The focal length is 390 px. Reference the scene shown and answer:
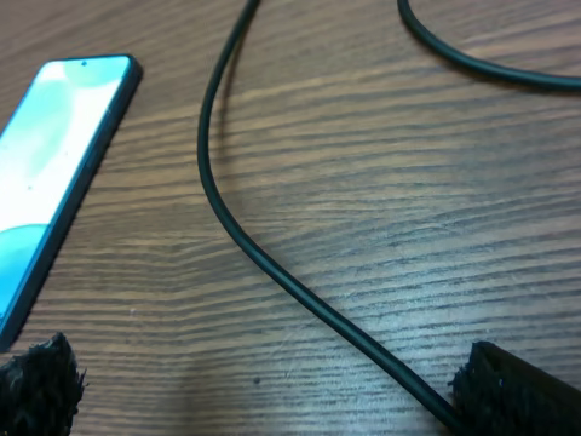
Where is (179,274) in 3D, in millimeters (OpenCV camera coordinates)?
(-43, 22, 152)

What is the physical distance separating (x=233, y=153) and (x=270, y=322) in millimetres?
75

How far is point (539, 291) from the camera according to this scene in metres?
0.114

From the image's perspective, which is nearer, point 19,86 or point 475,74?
point 475,74

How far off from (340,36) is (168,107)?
0.292 ft

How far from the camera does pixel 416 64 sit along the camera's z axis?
0.524 ft

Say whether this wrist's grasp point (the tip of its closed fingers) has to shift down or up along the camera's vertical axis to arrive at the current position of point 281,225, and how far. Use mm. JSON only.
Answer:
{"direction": "up", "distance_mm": 31}

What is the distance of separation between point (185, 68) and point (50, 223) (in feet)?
0.332

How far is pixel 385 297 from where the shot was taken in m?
0.125

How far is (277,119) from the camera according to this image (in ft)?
0.555

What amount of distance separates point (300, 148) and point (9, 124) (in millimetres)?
178

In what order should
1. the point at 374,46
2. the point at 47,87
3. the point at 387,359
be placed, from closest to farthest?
the point at 387,359 → the point at 374,46 → the point at 47,87

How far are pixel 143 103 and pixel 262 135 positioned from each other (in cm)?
7.6

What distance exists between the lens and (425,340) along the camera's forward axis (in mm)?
117

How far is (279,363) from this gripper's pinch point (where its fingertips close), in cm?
3.4

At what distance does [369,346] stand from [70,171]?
155mm

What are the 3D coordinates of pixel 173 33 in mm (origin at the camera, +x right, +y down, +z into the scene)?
(-66, -105, 219)

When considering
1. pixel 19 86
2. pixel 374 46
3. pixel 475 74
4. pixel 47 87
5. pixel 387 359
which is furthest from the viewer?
pixel 19 86

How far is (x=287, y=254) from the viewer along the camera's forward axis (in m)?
0.141

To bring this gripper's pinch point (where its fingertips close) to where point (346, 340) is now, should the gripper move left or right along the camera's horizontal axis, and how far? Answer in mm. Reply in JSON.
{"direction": "right", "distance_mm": 21}

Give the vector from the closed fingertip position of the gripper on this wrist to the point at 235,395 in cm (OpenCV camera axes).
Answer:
(-1.4, 2.3, 3.2)

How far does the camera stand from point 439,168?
0.453ft

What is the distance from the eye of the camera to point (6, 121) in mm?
234

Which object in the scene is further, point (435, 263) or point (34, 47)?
point (34, 47)

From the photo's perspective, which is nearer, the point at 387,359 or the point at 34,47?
the point at 387,359

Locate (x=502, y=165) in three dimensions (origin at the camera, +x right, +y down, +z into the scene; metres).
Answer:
(0.070, -0.018, 0.132)

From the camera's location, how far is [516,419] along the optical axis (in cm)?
8.0
